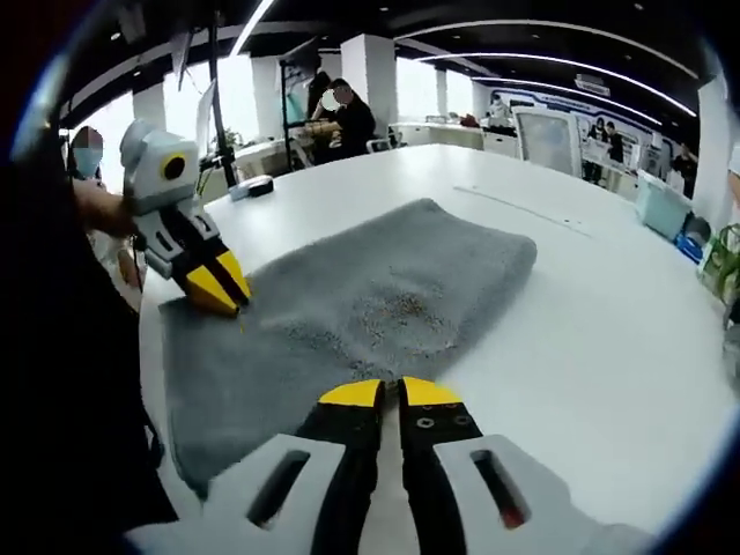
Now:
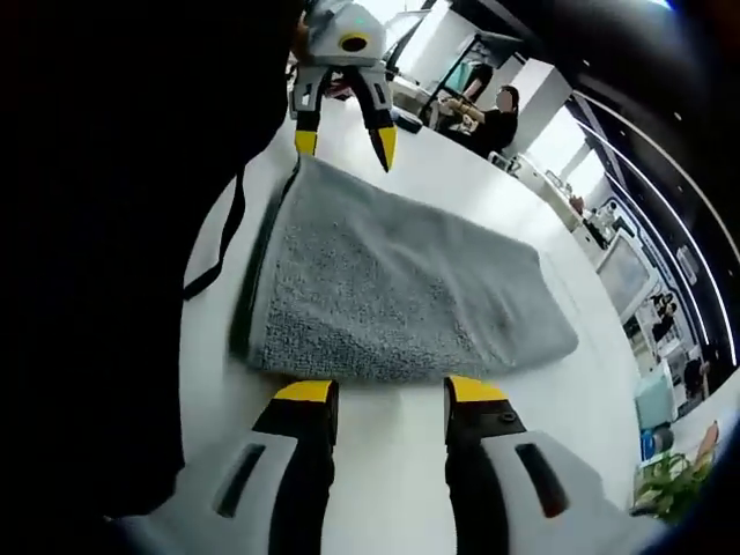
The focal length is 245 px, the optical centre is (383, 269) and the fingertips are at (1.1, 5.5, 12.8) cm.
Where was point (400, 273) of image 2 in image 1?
[272, 348]
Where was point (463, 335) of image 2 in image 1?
[356, 365]
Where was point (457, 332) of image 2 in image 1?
[348, 365]
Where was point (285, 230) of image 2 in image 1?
[168, 387]
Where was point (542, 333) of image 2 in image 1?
[484, 270]
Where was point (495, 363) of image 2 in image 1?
[419, 363]
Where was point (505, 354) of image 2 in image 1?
[435, 339]
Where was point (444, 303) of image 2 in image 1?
[324, 345]
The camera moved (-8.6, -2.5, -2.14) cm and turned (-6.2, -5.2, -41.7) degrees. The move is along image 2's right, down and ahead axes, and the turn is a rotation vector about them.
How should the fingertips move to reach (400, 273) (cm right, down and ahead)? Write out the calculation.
Same point in image 1: (272, 348)
Lens distortion: too large to triangulate
Depth: about 18.0 cm
Right of the camera = (x - centre x) * depth / focal length = (400 - 383) * 18.0 / 245 = 1.2 cm
Down from the camera = (y - centre y) * depth / focal length = (273 - 269) * 18.0 / 245 = 0.3 cm
Offset = (right, down, depth) - fingertips = (1.2, 0.3, 18.0) - (1.1, 5.5, 12.8) = (0.1, -5.2, 5.2) cm
Would closing now pinch that exact spot? no
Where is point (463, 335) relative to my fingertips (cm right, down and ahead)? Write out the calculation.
Same point in image 1: (356, 365)
Lens distortion: small
With the camera's turn undone = (356, 365) rotated by (6.2, 5.2, 41.7) degrees = (332, 304)
Shift in x = 332 - 463 = -131 px
Pixels from centre = 332 - 383 = -51 px
Depth = (focal length * move right - pixels from centre * move ahead) / shift = (245 * (-8.6) - (-51) * (-2.14)) / (-131) = (-2107 - 109.14) / (-131) = -2216.14 / (-131) = 16.9 cm
Right of the camera: about 5.8 cm
Down from the camera: about 4.9 cm
Offset = (right, down, depth) - fingertips = (5.8, 4.9, 16.9) - (1.1, 5.5, 12.8) = (4.7, -0.6, 4.1) cm
Would closing now pinch that exact spot? no
